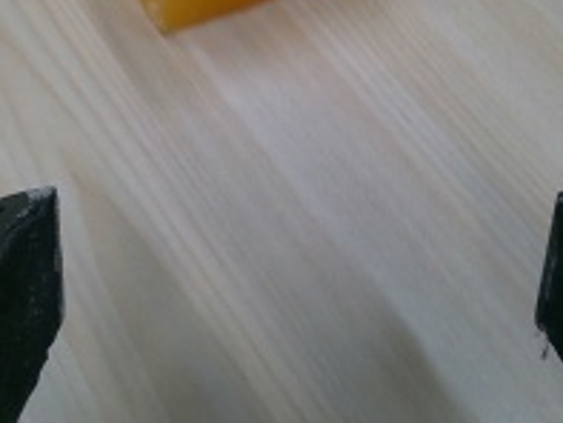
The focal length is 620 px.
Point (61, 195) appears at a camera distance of 13.8 centimetres.
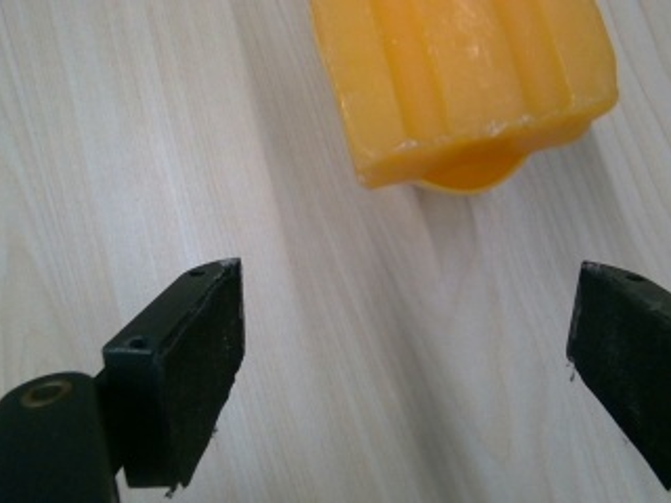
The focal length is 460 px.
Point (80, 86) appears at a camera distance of 21.2 centimetres.
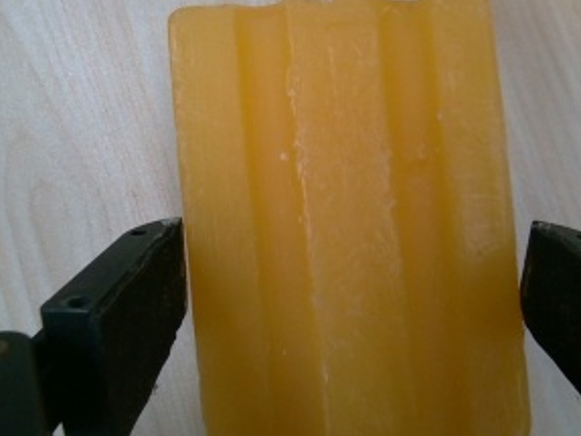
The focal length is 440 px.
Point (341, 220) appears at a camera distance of 7.9 centimetres.
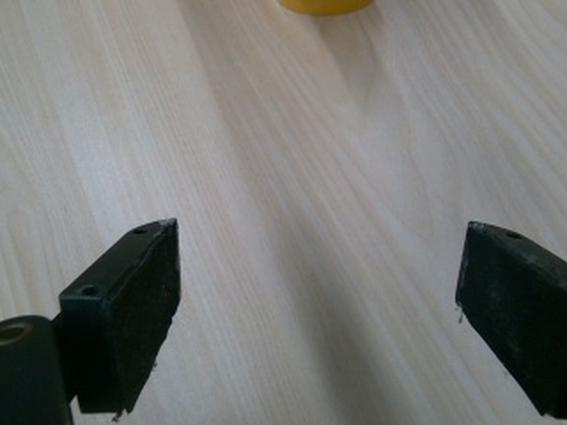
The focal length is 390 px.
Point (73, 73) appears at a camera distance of 19.2 centimetres.
